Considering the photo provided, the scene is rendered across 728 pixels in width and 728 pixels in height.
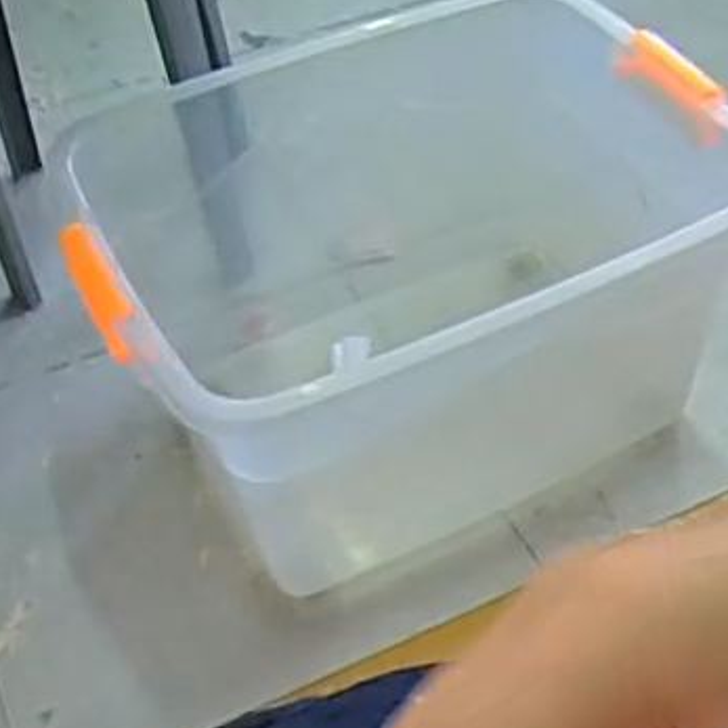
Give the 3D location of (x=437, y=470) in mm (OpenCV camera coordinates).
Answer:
(64, 93, 1052)

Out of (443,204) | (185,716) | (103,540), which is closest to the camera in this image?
(185,716)

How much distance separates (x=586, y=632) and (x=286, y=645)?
0.873 m

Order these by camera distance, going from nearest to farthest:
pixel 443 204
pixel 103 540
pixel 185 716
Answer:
pixel 185 716, pixel 103 540, pixel 443 204

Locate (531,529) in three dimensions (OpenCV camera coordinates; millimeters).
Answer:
(147, 145, 1052)

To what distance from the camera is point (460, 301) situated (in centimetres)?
123.8

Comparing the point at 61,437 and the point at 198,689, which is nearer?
the point at 198,689

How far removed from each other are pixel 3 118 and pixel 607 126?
0.646m

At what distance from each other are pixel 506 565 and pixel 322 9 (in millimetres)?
942

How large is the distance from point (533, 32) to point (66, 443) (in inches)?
23.10

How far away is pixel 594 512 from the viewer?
1.077 meters

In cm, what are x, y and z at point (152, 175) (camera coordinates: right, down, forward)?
(-19.3, -17.3, 115.5)

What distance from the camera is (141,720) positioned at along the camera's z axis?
982 mm

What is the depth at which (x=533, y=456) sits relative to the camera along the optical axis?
1074mm

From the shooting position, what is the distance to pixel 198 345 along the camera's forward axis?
1.219 meters

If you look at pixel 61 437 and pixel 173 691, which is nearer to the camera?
pixel 173 691

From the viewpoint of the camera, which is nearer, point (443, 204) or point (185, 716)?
point (185, 716)

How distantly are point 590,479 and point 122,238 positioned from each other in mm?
490

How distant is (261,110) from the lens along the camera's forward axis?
3.764 feet

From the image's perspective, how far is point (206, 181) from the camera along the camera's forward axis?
1179 millimetres

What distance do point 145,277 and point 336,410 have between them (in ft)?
1.429

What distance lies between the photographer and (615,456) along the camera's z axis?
1.088m

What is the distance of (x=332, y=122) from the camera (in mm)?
1180
